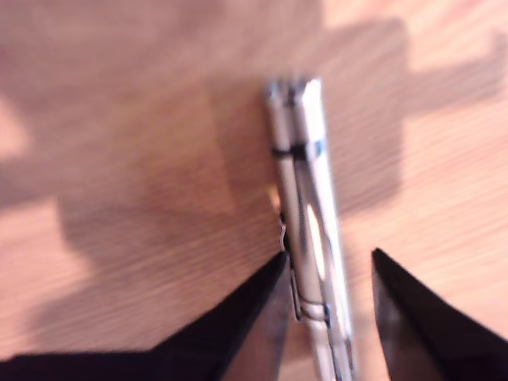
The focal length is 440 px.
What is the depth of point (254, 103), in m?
0.145
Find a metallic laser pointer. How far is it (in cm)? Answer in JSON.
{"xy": [310, 237], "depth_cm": 15.6}
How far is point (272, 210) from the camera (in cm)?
16.2
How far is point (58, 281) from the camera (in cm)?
15.2
